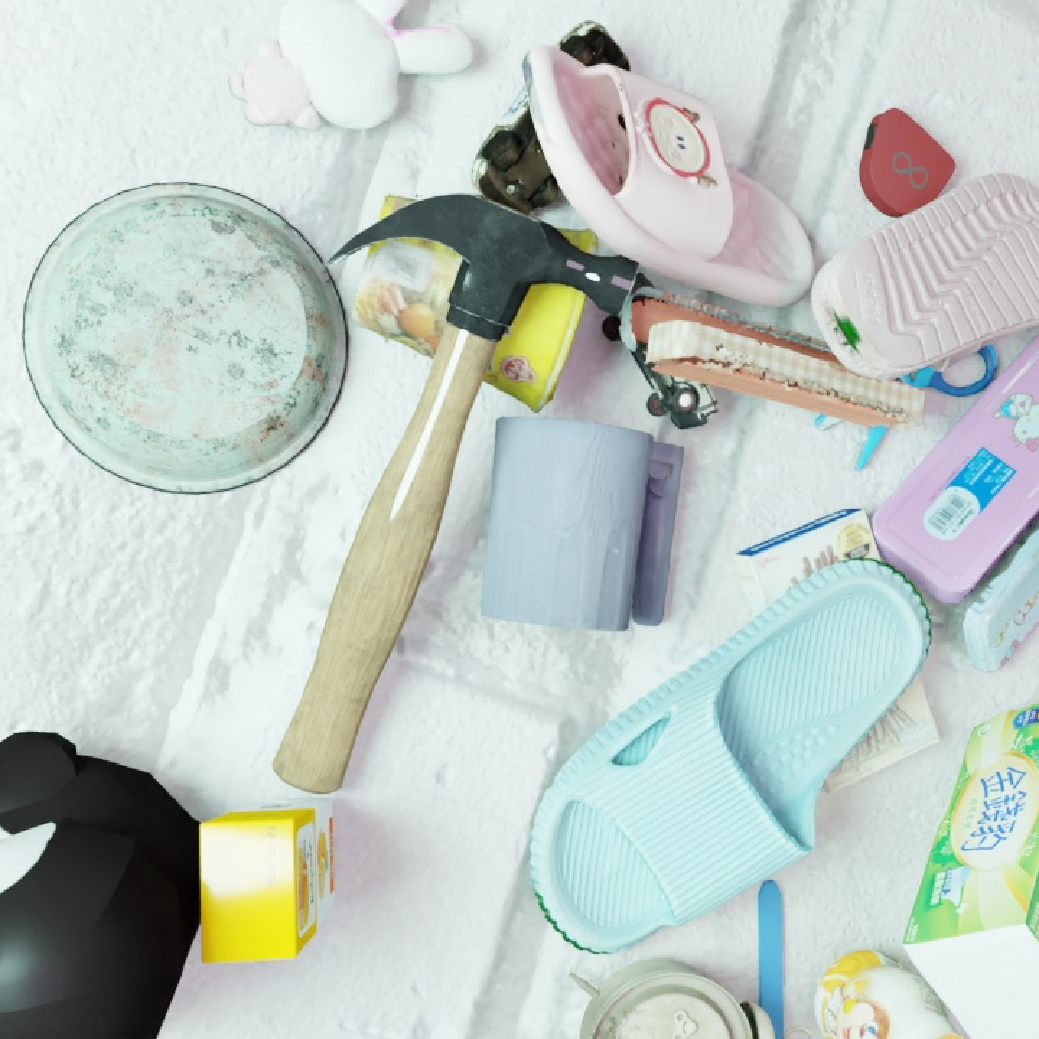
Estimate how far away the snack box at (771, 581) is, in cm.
77.9
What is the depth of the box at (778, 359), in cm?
71.8
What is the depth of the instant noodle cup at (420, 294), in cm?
67.5
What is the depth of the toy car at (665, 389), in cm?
73.4
